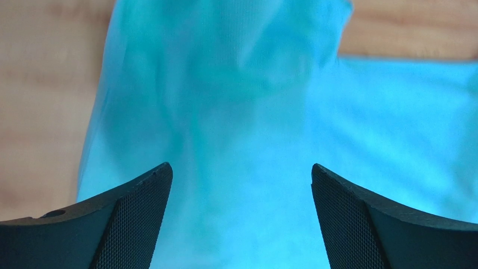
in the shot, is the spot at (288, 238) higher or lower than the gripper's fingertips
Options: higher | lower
lower
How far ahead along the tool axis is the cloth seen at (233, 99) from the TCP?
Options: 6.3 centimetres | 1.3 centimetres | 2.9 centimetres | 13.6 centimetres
6.3 centimetres
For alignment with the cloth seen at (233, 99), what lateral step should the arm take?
Left 0.7 centimetres.
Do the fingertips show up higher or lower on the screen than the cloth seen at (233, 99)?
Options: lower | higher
lower
